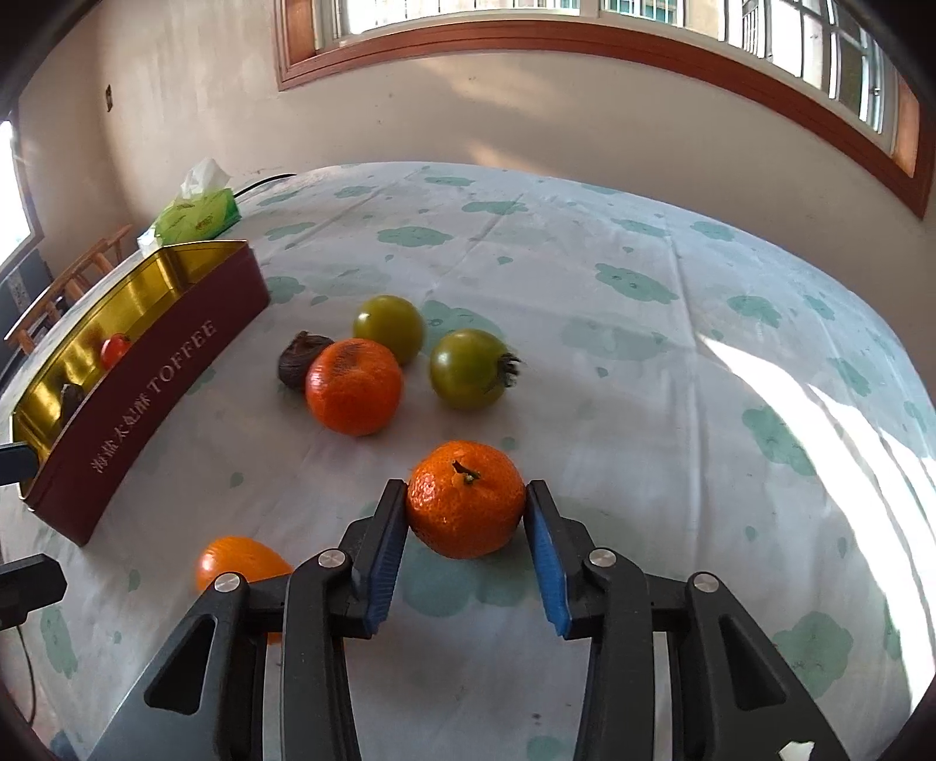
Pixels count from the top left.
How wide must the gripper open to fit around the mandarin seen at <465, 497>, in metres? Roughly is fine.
About 0.04 metres
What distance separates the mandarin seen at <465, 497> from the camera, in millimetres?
About 99 millimetres
